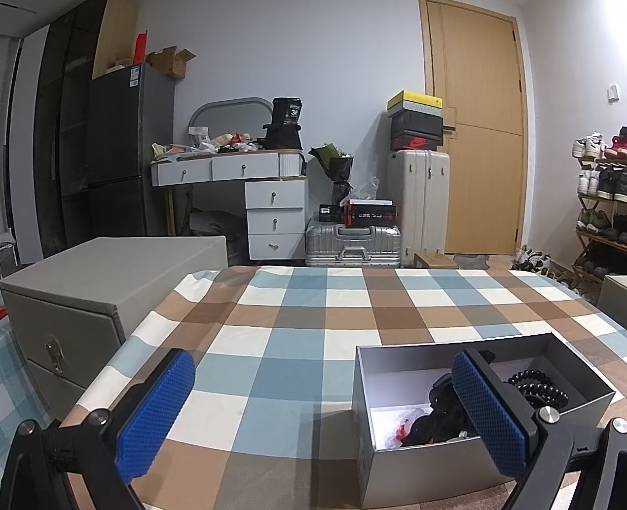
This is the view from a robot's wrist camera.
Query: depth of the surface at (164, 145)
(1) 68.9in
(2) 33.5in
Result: (1) 68.9in
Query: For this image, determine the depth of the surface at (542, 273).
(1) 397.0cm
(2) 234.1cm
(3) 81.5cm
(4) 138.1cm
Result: (4) 138.1cm
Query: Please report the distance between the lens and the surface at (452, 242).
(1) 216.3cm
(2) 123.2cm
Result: (1) 216.3cm
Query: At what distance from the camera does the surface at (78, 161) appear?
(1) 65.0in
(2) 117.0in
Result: (1) 65.0in
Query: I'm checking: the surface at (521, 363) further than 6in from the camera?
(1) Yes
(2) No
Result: (1) Yes
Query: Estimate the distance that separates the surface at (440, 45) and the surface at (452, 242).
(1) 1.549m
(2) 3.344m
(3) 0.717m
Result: (1) 1.549m
